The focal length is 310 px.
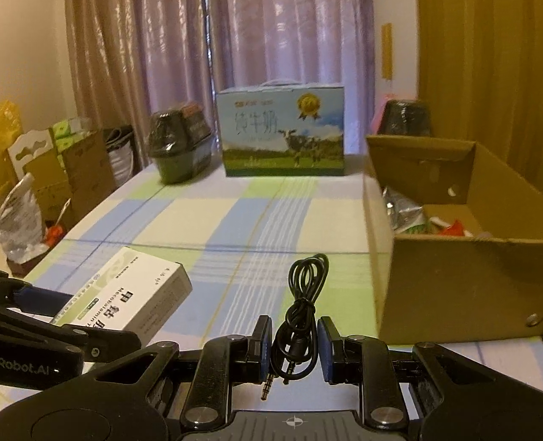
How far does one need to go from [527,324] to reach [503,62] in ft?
2.436

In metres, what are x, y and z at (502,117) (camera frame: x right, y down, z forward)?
(0.633, -0.306, 0.682)

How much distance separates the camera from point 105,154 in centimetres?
145.1

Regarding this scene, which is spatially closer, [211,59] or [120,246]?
[120,246]

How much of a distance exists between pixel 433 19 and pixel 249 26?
1067mm

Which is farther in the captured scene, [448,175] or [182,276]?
[448,175]

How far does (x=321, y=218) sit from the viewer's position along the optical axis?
1.778 ft

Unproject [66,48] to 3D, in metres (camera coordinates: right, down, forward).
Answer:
(-1.376, -1.173, 1.555)

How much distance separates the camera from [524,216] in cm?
31.9

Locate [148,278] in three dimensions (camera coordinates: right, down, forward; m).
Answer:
(-0.082, 0.037, 0.197)

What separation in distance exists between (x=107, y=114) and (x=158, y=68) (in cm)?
50.8

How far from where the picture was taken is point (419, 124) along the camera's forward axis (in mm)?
560

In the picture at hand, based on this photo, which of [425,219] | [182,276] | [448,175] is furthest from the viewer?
[448,175]

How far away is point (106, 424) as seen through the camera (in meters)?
0.047

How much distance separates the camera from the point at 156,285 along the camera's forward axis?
0.626ft

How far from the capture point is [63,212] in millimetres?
1142

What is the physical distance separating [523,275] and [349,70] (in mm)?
1431

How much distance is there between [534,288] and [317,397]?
236 mm

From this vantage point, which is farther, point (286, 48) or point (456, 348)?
point (286, 48)

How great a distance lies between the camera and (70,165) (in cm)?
115.0

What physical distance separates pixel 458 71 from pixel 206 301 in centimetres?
79.9

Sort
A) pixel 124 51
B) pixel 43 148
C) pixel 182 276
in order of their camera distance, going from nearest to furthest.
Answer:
pixel 182 276 < pixel 43 148 < pixel 124 51

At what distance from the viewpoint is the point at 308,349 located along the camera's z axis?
0.132m
